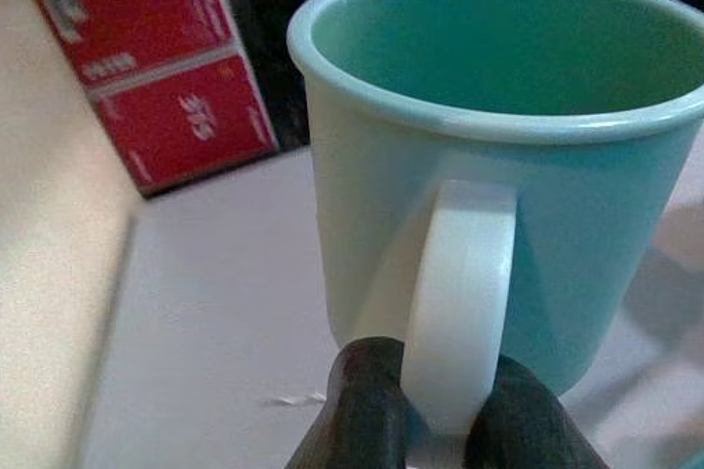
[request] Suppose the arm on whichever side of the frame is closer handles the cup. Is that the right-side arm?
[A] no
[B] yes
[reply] B
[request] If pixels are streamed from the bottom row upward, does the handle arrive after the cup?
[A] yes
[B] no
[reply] B
